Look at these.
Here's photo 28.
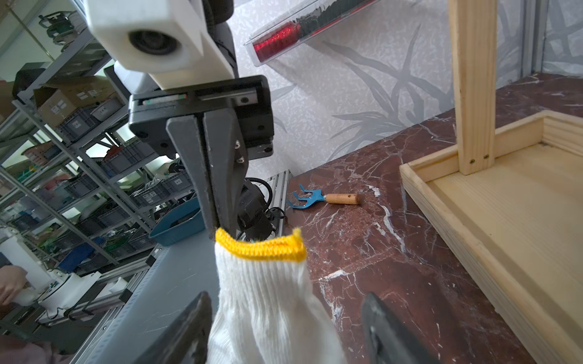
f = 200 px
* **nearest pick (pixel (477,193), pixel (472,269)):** pixel (472,269)
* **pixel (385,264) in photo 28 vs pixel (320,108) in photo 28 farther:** pixel (320,108) in photo 28
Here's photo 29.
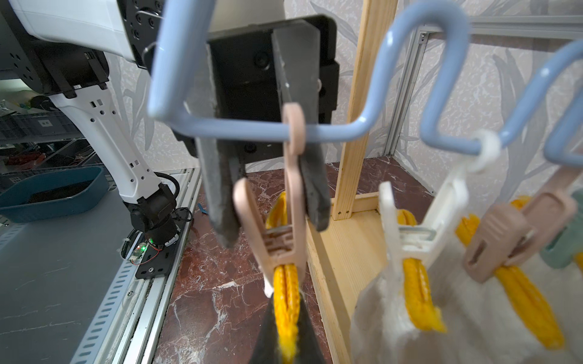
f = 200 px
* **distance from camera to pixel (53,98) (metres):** 0.295
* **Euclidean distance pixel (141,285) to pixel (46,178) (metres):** 0.539
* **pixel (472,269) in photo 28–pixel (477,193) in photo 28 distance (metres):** 0.151
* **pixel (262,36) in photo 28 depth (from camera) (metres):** 0.496
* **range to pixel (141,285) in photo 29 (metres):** 0.430
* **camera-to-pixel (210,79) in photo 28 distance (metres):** 0.144
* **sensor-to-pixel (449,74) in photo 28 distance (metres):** 0.583
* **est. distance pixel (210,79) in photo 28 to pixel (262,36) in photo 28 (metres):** 0.438
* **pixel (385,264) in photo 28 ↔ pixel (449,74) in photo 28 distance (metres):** 0.574
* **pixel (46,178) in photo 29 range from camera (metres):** 0.642
